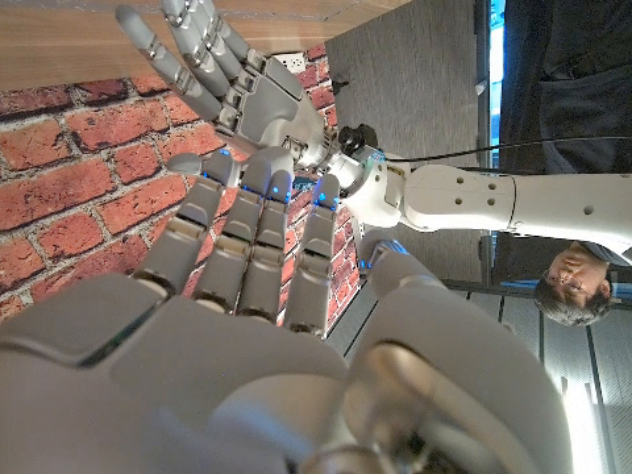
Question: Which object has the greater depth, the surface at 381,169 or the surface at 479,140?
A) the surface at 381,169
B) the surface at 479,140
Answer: B

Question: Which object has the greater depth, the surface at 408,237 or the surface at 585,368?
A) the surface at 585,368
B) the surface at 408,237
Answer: B

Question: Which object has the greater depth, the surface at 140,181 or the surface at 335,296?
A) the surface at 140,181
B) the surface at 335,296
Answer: B

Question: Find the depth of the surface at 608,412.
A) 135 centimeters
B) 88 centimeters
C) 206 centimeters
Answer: A

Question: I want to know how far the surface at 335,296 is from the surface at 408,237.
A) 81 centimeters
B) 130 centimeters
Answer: B

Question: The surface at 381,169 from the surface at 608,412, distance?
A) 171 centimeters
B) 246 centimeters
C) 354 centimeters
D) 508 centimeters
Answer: A

